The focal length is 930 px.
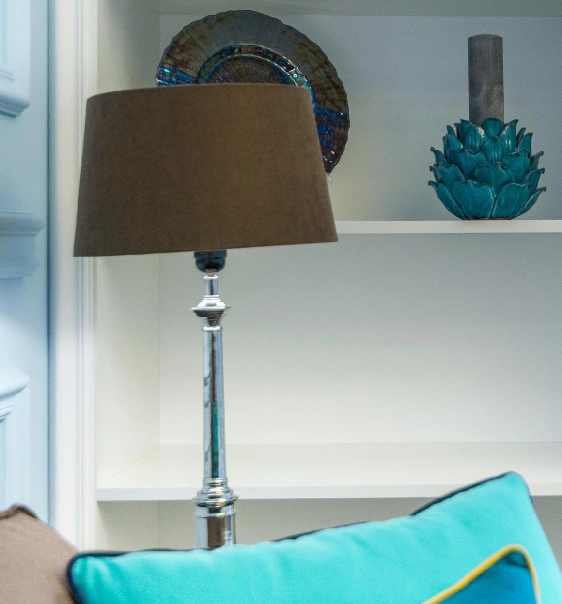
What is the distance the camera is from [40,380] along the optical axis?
149 cm

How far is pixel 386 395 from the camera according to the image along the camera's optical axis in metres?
1.99

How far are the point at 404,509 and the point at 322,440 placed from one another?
0.71ft

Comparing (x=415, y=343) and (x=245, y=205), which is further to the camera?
(x=415, y=343)

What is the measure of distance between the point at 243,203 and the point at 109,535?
82cm

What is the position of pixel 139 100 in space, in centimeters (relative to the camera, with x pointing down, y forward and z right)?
(-24, 110, -17)

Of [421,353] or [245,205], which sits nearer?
[245,205]

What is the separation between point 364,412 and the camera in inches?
78.5

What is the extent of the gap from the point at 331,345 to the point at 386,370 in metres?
0.13

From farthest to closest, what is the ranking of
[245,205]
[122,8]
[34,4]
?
[122,8], [34,4], [245,205]

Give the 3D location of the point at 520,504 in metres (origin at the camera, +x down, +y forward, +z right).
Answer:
(0.18, 0.84, 0.21)

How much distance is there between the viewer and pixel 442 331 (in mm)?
1986

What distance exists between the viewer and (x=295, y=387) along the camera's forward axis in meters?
1.99

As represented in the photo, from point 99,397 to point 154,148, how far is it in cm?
60

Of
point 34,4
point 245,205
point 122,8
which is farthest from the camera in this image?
point 122,8

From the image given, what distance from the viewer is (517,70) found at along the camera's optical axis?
1938 mm

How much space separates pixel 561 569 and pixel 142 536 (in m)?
0.90

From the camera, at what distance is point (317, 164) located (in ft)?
3.87

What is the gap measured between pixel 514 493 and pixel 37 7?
1.06m

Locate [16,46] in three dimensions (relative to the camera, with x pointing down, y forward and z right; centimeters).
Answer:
(-37, 132, -38)

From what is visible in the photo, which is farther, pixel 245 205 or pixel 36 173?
pixel 36 173

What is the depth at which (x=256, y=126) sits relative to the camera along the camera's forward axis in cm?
111

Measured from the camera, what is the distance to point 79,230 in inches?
46.3
